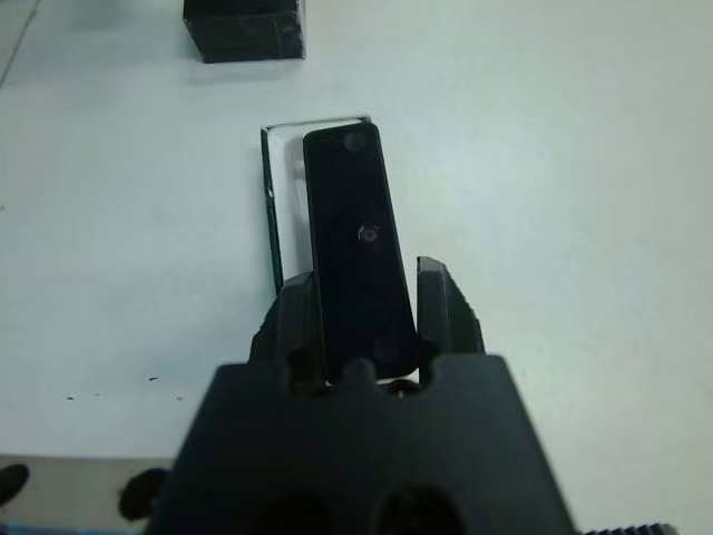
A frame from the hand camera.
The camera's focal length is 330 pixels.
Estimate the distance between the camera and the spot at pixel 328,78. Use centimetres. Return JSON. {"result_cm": 17.8}
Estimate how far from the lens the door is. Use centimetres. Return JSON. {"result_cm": null}
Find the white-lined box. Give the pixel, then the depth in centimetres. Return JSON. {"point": [281, 190], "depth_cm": 14.1}
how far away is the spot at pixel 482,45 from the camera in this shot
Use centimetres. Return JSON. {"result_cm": 18.6}
